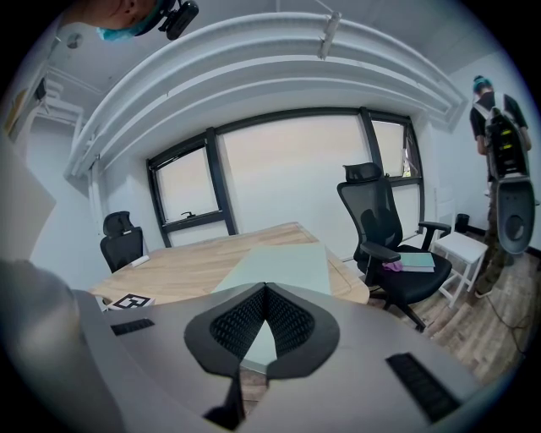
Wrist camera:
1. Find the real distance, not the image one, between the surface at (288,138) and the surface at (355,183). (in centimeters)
73.4 centimetres
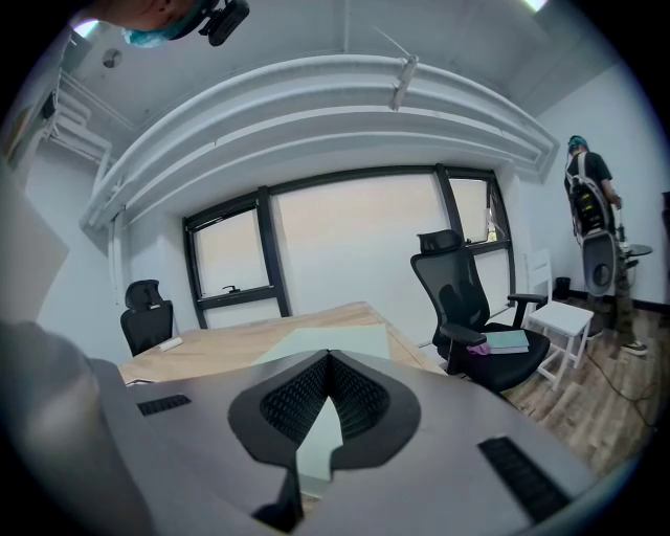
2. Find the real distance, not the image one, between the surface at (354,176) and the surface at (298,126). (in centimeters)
58.0 centimetres
